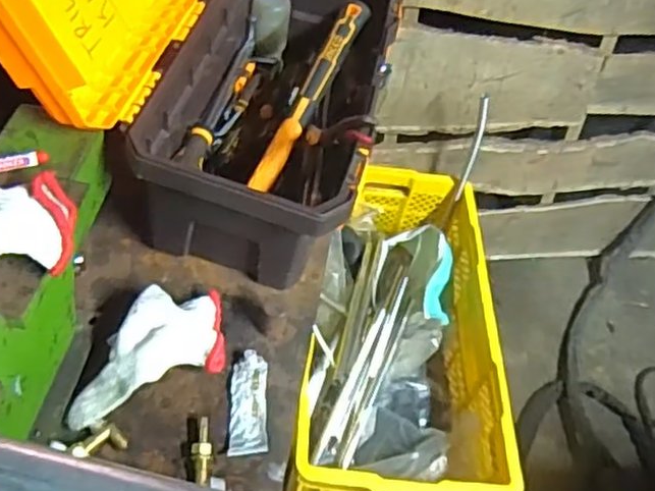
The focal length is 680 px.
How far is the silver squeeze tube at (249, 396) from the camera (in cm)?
60.5
